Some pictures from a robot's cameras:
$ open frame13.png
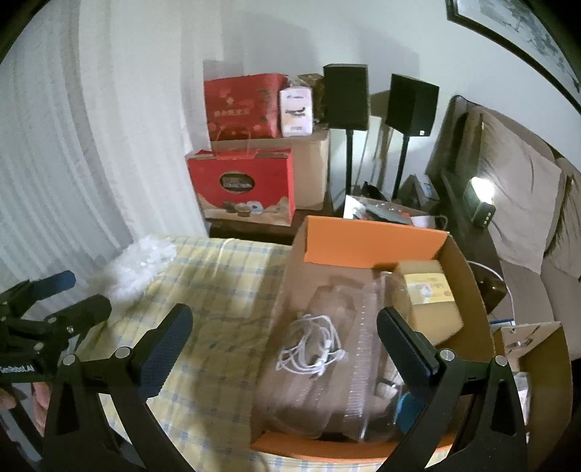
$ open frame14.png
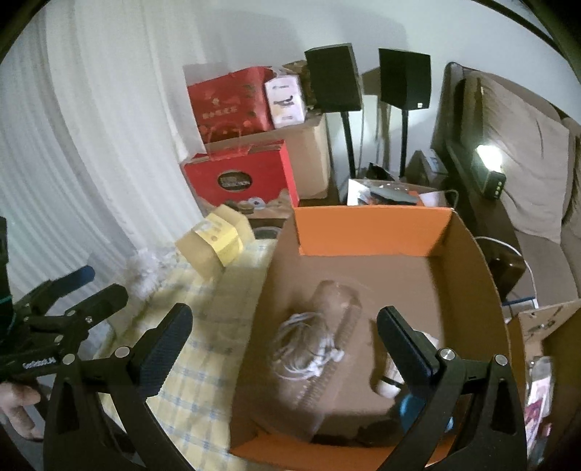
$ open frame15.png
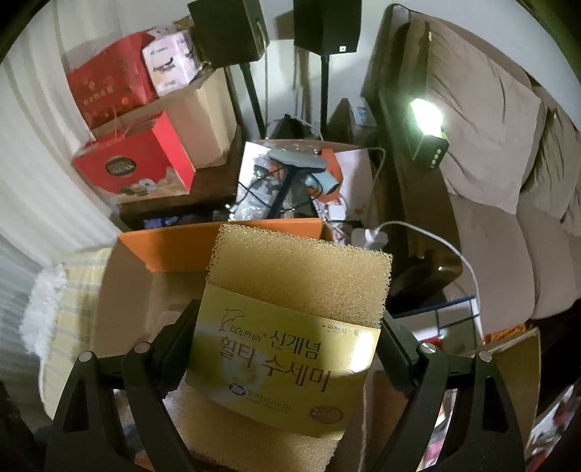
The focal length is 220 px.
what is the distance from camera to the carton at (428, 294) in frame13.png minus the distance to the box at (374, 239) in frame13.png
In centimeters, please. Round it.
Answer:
Approx. -8 centimetres
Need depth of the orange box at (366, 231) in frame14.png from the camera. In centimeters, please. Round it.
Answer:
Approx. 31 centimetres
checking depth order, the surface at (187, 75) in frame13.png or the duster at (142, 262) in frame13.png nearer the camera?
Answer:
The duster at (142, 262) in frame13.png
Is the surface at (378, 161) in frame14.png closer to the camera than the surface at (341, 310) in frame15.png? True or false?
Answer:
False
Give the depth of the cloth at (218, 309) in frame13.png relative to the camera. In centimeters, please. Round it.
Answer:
Approx. 33 centimetres
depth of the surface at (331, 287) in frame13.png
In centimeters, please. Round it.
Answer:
Approx. 34 centimetres
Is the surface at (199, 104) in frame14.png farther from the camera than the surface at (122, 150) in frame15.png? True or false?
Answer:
True
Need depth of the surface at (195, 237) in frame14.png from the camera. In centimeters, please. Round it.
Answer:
Approx. 36 centimetres
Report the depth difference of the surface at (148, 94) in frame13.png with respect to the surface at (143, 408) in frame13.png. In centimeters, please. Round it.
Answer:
Approx. 32 centimetres
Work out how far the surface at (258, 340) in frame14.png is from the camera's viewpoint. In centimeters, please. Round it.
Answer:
Approx. 20 centimetres
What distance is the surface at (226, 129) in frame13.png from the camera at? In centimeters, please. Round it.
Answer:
Approx. 63 centimetres
